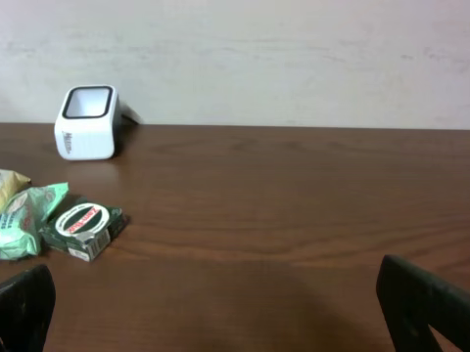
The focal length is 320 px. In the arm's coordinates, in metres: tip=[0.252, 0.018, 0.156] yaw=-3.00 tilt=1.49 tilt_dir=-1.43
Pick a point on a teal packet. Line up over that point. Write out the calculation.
Teal packet: at (7, 241)
Going straight down, the gripper lands: below the picture
Gap right in the picture ≈ -0.198 m
Gap up in the picture ≈ 0.168 m
Picture right, in the arm's axes = (cos(yaw), sin(yaw)) = (cos(-3.00), sin(-3.00)) = (-0.990, -0.141)
Picture up, in the arm's axes = (-sin(yaw), cos(yaw)) = (0.141, -0.990)
Move = gap right * picture right + gap up * picture up = -0.198 * (-0.990, -0.141) + 0.168 * (0.141, -0.990) = (0.220, -0.138) m
New position = tip + move = (0.252, 0.018) + (0.220, -0.138) = (0.472, -0.120) m
Length of the move = sqrt(0.220^2 + (-0.138)^2) = 0.260 m
Lined up to begin with (within 0.02 m)? 0.260 >= 0.02, so no
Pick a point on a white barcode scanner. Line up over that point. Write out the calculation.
White barcode scanner: at (87, 127)
Going straight down, the gripper lands: below the picture
Gap right in the picture ≈ -0.185 m
Gap up in the picture ≈ 0.377 m
Picture right, in the arm's axes = (cos(yaw), sin(yaw)) = (cos(-3.00), sin(-3.00)) = (-0.990, -0.141)
Picture up, in the arm's axes = (-sin(yaw), cos(yaw)) = (0.141, -0.990)
Move = gap right * picture right + gap up * picture up = -0.185 * (-0.990, -0.141) + 0.377 * (0.141, -0.990) = (0.236, -0.347) m
New position = tip + move = (0.252, 0.018) + (0.236, -0.347) = (0.488, -0.329) m
Length of the move = sqrt(0.236^2 + (-0.347)^2) = 0.420 m
Lined up to begin with (within 0.02 m)? 0.420 >= 0.02, so no
